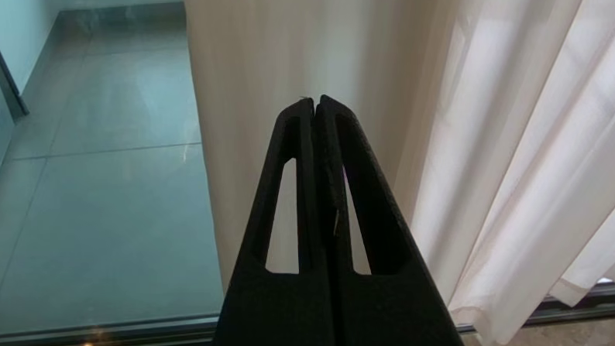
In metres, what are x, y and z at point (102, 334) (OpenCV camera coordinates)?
(-0.345, 0.270, 0.829)

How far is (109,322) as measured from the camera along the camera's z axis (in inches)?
33.73

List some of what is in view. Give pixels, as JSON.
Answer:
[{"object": "curtains", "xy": [551, 86]}]

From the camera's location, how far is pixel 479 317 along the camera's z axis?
0.952 meters

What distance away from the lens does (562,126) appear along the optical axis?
0.623 metres

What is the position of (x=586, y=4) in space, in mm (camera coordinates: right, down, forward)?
(291, -177, 522)

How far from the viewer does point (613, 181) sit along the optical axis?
0.680 metres

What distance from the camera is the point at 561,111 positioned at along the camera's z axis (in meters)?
0.613

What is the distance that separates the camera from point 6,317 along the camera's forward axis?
0.850m

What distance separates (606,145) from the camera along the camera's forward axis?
0.651 m

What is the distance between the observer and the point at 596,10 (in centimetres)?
52.6

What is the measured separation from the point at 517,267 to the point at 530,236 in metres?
0.072
